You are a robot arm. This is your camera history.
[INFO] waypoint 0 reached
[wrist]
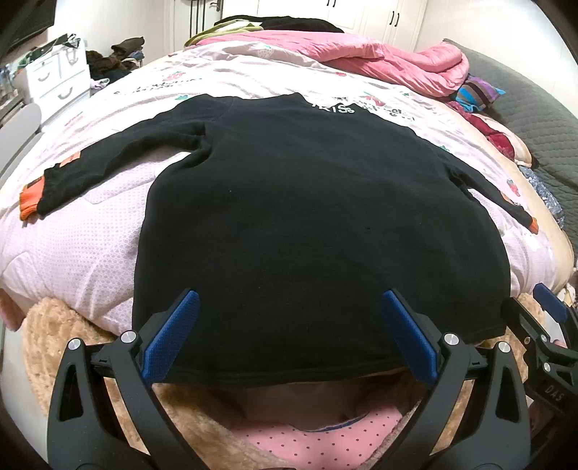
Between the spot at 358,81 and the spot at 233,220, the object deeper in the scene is the spot at 358,81.
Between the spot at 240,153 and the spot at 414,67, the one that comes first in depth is the spot at 240,153.
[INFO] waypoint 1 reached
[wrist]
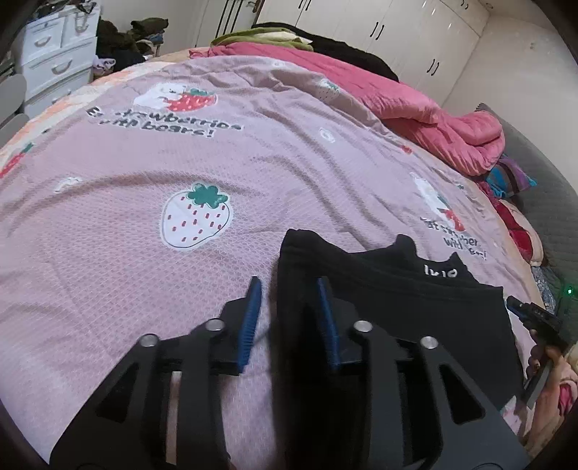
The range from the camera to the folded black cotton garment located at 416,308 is 184 mm.
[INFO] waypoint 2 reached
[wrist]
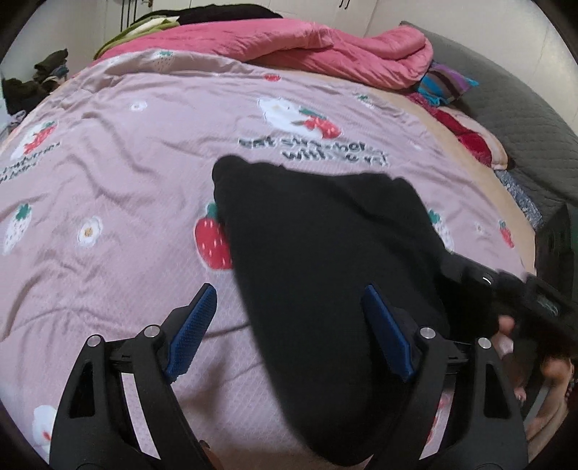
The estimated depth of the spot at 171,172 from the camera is 220 mm.
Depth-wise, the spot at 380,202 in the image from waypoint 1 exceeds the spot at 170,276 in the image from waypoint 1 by 167 mm.
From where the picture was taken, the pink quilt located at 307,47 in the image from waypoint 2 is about 632 mm away.
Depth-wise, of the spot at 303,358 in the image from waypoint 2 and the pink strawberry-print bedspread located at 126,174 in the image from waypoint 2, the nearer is the spot at 303,358 in the image from waypoint 2.
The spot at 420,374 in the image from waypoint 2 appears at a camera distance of 49 mm.
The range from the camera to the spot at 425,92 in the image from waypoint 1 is 1920 mm.
